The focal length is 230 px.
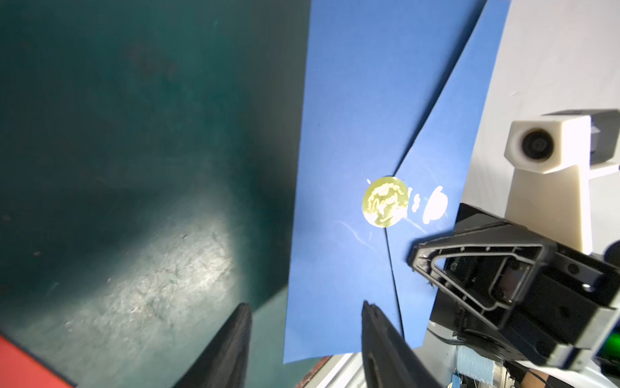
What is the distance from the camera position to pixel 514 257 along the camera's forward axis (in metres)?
0.162

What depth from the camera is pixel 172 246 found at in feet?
0.440

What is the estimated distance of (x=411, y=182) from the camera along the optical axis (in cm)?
14.1

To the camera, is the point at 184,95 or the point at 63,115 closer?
the point at 63,115

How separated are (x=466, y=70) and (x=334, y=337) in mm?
174

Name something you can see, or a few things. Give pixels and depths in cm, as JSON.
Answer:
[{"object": "blue envelope", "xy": [356, 115], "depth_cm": 11.8}, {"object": "round gold seal", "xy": [385, 201], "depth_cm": 13.9}]

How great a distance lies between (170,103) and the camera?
0.127 m

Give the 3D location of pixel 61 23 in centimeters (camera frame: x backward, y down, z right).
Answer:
(-9.6, -6.9, -10.8)

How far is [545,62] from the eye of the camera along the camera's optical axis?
448mm

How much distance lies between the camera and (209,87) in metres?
0.141

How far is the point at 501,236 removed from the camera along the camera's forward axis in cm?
16.3

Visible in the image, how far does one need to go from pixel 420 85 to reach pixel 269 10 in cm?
12.4

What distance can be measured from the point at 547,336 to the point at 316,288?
15.6 centimetres

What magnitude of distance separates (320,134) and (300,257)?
0.066 metres

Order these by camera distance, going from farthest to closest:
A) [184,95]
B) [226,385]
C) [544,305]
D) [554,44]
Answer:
1. [554,44]
2. [544,305]
3. [184,95]
4. [226,385]

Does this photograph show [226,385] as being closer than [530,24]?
Yes

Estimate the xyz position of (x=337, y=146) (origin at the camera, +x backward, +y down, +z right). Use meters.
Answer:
(-0.121, -0.024, 0.015)

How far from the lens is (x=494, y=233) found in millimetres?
166
